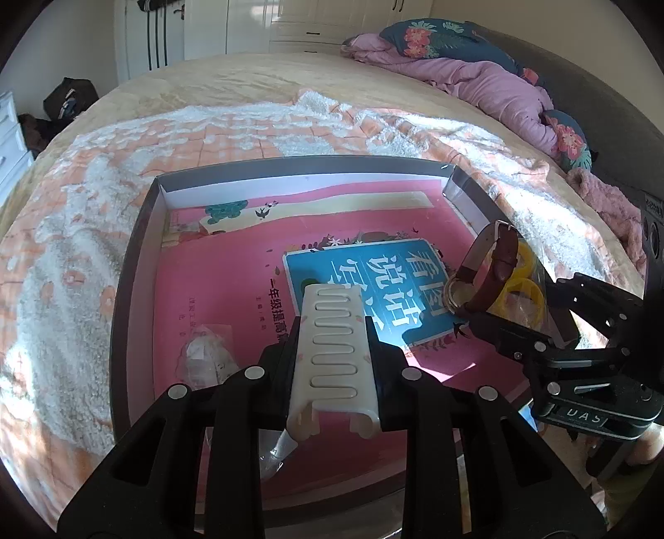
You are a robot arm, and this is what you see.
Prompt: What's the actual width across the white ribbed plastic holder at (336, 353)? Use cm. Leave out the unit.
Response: 2.6

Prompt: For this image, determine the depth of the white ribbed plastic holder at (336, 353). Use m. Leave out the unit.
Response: 0.084

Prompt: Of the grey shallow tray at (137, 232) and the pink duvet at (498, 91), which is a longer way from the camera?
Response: pink duvet

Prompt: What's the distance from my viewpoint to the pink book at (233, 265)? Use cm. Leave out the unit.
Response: 16.3

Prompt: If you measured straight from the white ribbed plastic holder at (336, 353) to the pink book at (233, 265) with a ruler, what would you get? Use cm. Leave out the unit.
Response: 10.8

